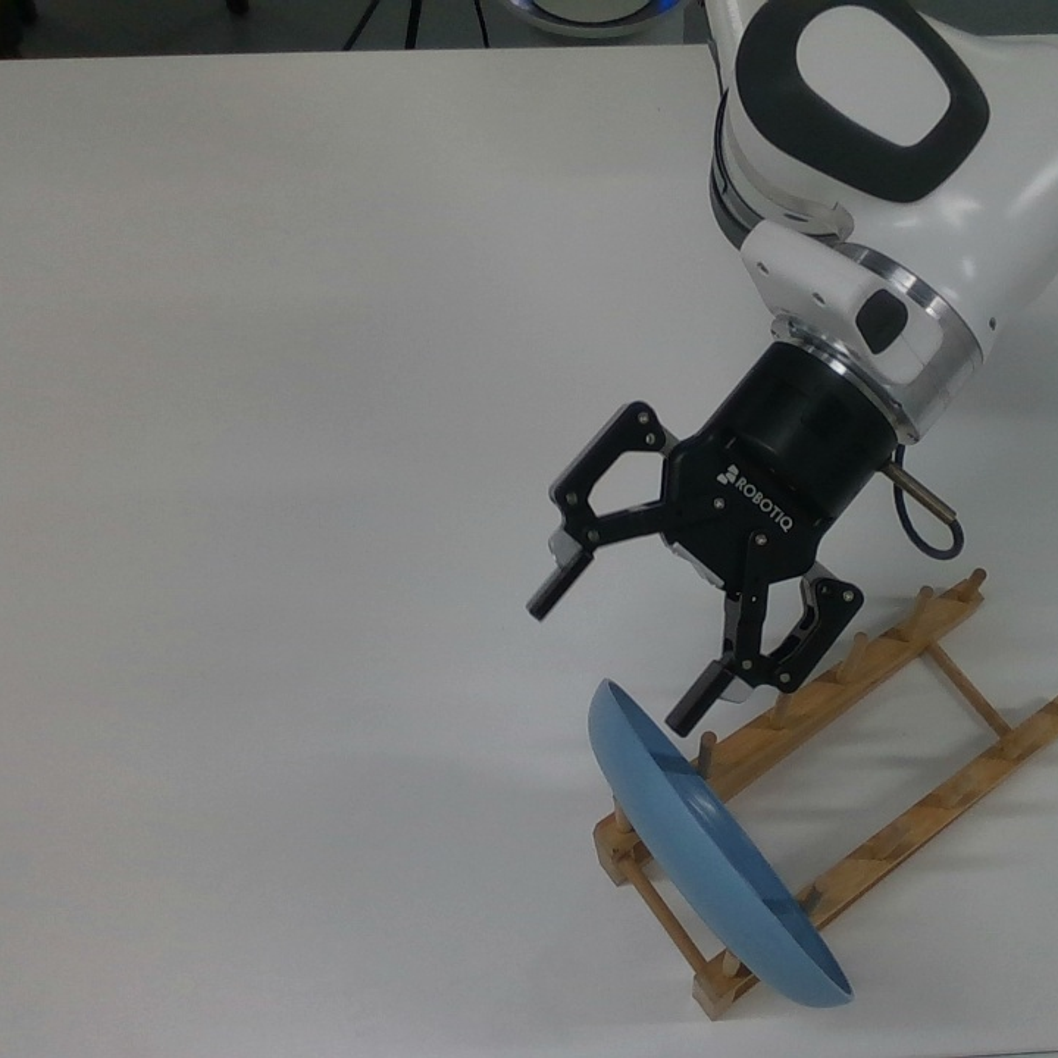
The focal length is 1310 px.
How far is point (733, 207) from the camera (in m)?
0.682
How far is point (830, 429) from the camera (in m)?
0.565
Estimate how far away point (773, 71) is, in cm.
57.0
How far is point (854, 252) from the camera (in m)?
0.524
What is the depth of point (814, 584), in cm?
59.9
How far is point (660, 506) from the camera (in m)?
0.569
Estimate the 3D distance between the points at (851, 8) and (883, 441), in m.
0.188
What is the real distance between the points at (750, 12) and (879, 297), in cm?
24.6
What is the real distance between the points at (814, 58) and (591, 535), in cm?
22.7
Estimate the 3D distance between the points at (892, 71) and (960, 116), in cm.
3.6
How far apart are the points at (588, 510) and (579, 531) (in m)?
0.010
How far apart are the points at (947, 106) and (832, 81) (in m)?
0.051
